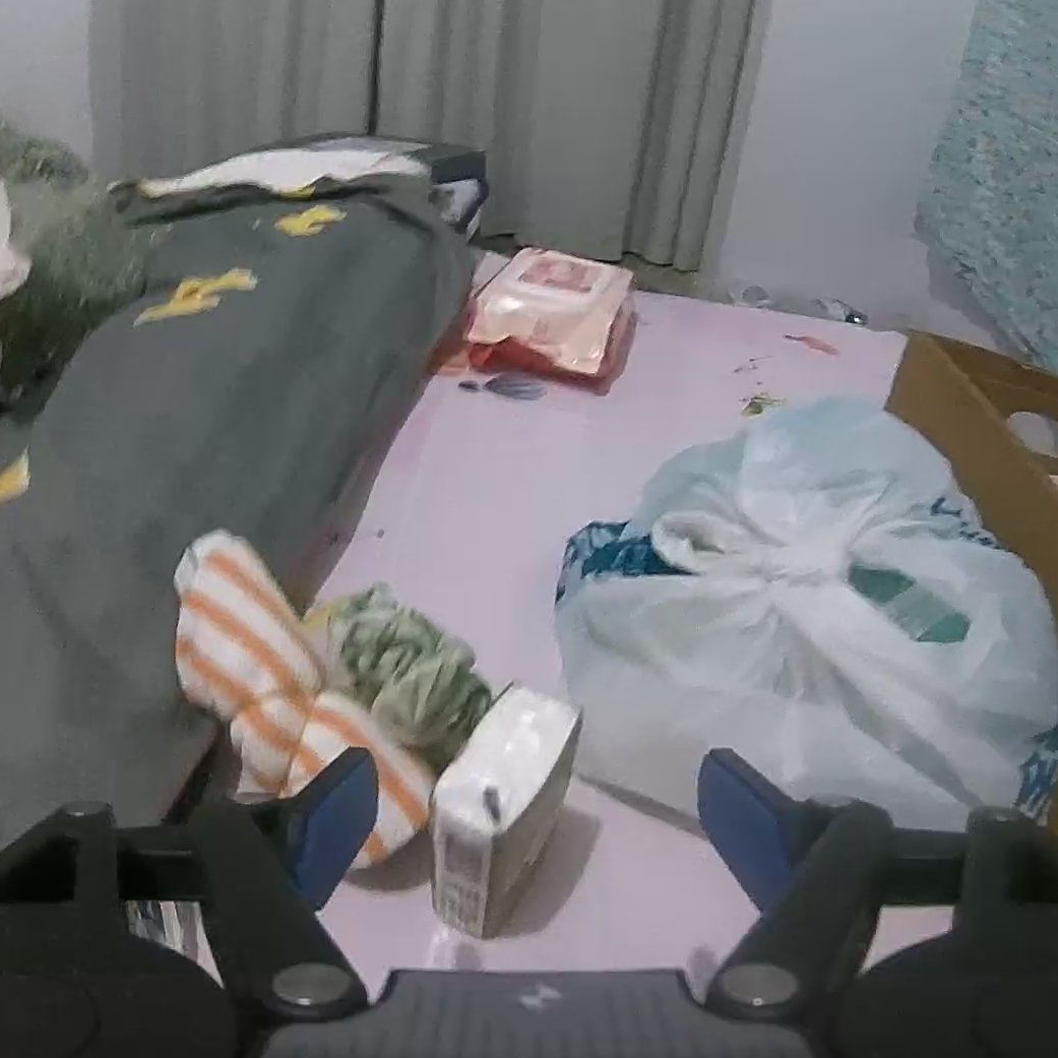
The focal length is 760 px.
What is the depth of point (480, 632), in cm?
34.4
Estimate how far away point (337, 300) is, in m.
0.438
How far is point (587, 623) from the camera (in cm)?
31.0
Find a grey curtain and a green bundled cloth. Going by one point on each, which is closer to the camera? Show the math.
Grey curtain: at (427, 45), depth ≈ 196.8 cm
Green bundled cloth: at (414, 670), depth ≈ 22.5 cm
Compare the depths: 22.5 < 196.8
Closer to the camera: green bundled cloth
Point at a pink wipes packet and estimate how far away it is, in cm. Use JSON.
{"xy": [554, 309], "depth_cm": 53.2}
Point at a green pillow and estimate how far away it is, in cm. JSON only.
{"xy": [12, 278], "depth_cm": 31.4}
